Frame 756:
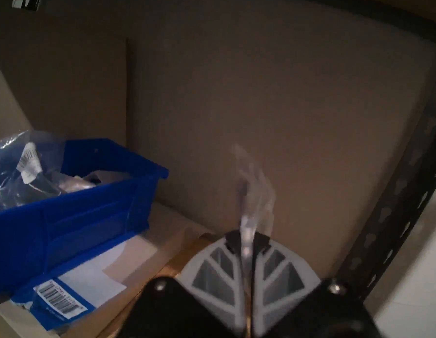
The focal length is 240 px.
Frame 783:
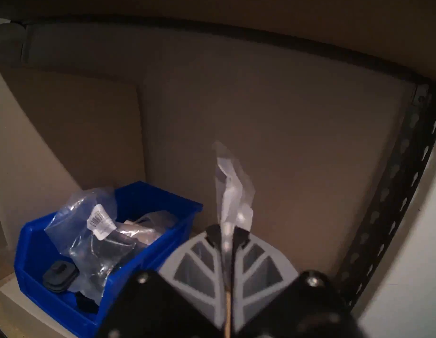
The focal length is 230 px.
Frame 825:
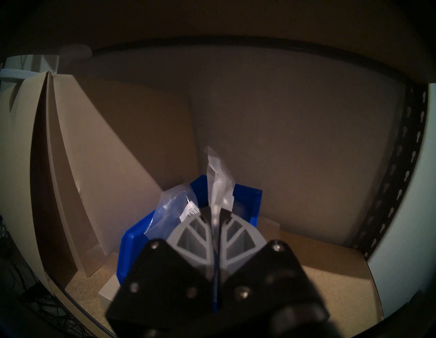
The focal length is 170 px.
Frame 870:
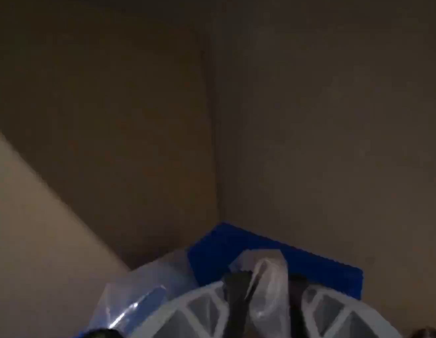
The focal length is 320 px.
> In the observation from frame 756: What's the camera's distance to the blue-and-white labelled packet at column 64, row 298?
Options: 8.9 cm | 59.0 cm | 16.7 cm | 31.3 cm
16.7 cm
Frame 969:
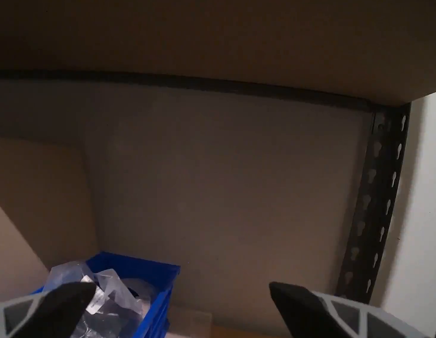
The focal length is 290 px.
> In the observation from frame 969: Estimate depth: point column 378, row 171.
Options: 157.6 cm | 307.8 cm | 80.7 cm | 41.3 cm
41.3 cm
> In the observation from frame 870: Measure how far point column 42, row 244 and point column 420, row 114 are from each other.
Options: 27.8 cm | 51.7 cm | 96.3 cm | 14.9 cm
27.8 cm
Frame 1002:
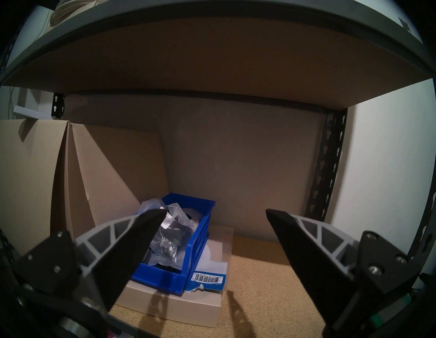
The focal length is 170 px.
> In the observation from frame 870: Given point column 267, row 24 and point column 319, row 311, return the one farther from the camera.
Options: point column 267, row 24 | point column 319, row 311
point column 267, row 24
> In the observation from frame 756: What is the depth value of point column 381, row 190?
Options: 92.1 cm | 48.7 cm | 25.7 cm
25.7 cm
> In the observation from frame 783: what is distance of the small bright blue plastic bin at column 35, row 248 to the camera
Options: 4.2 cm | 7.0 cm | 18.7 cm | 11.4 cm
18.7 cm
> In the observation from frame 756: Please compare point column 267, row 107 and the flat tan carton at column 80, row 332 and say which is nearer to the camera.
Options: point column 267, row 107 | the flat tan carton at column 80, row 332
the flat tan carton at column 80, row 332
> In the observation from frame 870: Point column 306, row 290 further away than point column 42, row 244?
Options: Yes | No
No
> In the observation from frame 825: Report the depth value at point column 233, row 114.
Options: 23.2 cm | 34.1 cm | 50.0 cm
34.1 cm
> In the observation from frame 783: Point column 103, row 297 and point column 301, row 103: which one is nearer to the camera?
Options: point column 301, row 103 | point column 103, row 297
point column 103, row 297
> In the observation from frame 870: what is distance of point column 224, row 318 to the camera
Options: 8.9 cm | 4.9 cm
8.9 cm
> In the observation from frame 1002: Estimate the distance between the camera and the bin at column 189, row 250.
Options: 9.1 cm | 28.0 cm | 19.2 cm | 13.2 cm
19.2 cm
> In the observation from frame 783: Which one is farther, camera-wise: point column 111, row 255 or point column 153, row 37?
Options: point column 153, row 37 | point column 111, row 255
point column 153, row 37
